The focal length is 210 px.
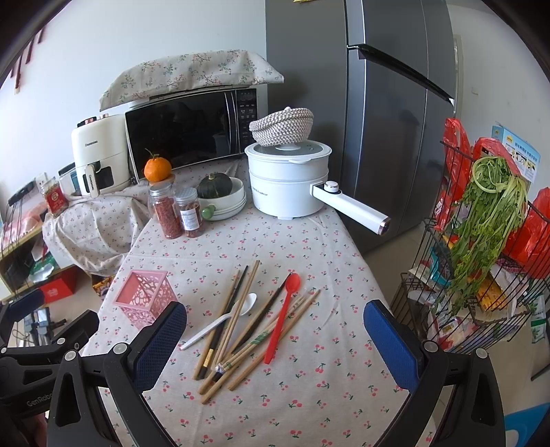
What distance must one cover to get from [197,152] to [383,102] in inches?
24.45

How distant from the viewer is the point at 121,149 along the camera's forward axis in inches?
21.94

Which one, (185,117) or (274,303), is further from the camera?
(185,117)

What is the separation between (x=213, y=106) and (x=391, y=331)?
28.59 inches

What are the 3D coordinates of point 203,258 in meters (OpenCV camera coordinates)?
(-0.168, 0.037, 0.466)

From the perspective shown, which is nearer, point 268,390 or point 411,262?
point 268,390

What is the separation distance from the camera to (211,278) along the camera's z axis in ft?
1.377

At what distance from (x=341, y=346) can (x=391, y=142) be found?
64.4cm

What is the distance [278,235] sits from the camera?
52.8 centimetres

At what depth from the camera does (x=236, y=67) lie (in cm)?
49.4

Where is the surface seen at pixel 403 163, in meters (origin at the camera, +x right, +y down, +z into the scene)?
(0.492, -0.306, 0.675)

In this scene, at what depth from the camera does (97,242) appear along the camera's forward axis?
57.9 cm

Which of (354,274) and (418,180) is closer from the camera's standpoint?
(354,274)

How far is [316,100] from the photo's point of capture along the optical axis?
0.610 metres

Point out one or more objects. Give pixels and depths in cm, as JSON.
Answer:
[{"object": "fridge", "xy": [385, 103], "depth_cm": 48.3}]

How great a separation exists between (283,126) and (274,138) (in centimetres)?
4.0

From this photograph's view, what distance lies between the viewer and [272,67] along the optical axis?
0.516 m

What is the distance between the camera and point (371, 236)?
2.730 ft
